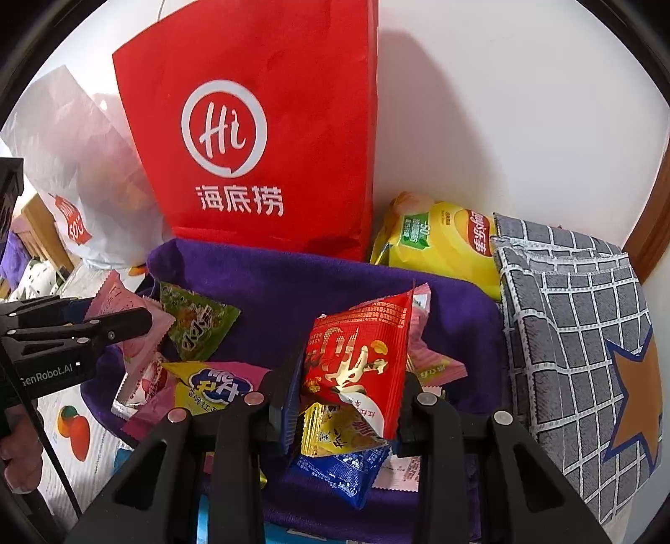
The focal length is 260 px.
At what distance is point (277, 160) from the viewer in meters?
0.169

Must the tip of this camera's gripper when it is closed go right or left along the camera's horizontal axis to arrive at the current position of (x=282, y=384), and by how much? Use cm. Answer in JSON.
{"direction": "left", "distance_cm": 2.1}

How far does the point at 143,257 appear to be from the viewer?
270mm

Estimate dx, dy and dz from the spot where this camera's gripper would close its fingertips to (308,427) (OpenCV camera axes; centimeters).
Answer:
(-2.0, 5.0, 0.9)

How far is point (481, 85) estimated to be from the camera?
177mm

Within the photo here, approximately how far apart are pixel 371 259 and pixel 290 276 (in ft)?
0.252

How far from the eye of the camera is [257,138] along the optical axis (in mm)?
157

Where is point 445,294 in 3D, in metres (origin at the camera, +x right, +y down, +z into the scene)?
(0.089, 0.009, 0.206)

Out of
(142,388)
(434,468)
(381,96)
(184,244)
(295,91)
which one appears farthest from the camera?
(184,244)

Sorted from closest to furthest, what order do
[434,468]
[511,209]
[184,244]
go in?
[434,468] → [184,244] → [511,209]

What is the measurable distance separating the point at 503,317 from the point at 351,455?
18.0cm

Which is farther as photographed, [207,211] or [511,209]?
[511,209]

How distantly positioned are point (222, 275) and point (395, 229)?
0.596ft

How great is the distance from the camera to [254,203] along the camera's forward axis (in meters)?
0.204

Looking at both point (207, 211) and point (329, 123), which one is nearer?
point (329, 123)

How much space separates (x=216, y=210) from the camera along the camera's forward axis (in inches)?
8.65

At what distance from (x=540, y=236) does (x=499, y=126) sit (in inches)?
5.11

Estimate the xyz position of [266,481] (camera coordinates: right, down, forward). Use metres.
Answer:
(-0.050, 0.134, 0.132)

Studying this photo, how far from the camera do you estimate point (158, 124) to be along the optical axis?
15.1 centimetres

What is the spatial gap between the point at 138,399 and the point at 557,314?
1.261 ft

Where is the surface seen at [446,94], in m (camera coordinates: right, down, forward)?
(0.110, -0.196, 0.197)

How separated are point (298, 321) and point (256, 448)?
16.2cm

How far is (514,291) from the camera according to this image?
0.169m

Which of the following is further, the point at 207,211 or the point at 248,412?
the point at 207,211

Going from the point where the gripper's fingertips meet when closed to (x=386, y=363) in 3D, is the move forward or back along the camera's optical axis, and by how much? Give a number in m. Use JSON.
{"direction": "back", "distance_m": 0.049}

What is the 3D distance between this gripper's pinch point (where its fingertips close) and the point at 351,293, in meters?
0.106

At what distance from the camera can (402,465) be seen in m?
0.135
